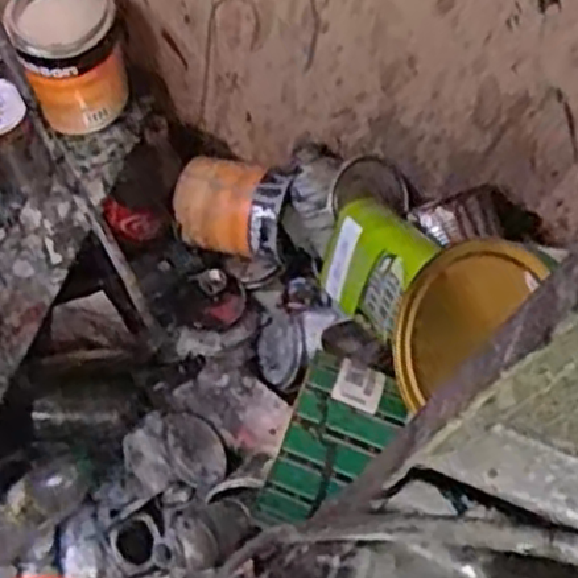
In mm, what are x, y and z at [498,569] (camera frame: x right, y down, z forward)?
(92, 124, 420)

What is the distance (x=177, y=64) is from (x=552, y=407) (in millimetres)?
744

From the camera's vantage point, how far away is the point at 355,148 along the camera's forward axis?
39.23 inches

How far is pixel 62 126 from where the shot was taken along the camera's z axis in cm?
93.4

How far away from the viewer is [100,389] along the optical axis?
1.147 metres

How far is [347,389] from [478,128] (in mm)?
319

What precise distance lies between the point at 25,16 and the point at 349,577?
0.636 m

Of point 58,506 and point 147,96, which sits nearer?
point 147,96

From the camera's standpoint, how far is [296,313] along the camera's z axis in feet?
3.481

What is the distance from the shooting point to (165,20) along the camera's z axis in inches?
36.55

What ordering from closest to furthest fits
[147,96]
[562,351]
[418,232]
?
[562,351]
[418,232]
[147,96]

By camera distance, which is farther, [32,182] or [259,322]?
[259,322]

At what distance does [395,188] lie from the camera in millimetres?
1019

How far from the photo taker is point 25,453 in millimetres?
1176

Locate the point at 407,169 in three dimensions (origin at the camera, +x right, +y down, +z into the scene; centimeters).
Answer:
(12.7, -12.9, 99.8)

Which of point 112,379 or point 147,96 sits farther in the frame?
point 112,379

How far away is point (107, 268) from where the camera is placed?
1116 mm

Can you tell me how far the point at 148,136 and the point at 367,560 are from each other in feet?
2.075

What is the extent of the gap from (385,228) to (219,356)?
0.890ft

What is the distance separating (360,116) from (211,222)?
0.224 m

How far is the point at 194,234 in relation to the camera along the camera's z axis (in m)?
1.062

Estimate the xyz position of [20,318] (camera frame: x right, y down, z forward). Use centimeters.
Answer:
(-26.7, 3.0, 88.7)

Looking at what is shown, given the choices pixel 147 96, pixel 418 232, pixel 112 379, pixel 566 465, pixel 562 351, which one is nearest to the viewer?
pixel 562 351
